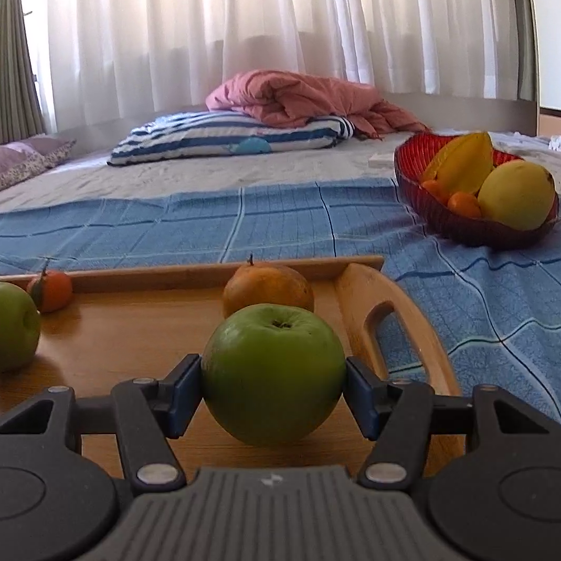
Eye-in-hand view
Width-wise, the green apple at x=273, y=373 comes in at 4.5 cm.
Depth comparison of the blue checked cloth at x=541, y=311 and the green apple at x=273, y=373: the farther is the blue checked cloth.
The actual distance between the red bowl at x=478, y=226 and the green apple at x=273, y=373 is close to 33.0 cm.
